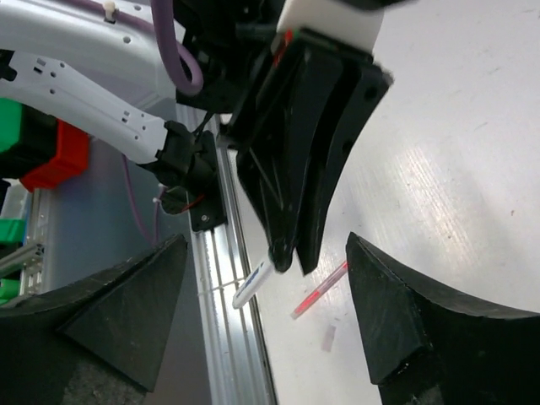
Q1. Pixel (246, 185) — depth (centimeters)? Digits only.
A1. 22.6

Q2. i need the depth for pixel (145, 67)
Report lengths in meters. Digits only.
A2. 0.283

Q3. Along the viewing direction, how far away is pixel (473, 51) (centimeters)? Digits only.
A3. 48.5

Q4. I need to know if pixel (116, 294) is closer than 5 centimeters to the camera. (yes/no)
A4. No

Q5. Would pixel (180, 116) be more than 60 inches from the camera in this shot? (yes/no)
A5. No

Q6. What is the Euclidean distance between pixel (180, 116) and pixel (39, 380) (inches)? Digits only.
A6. 27.9

